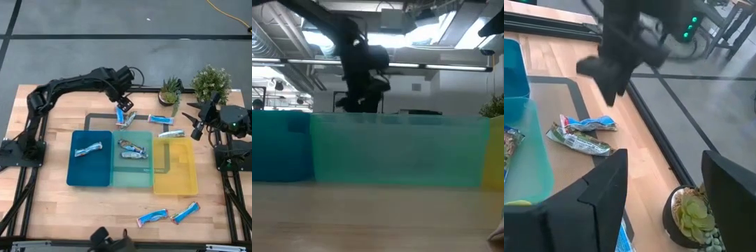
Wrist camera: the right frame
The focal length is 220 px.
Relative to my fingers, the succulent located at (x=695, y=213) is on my right.
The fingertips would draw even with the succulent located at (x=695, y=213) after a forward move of 180 millimeters.
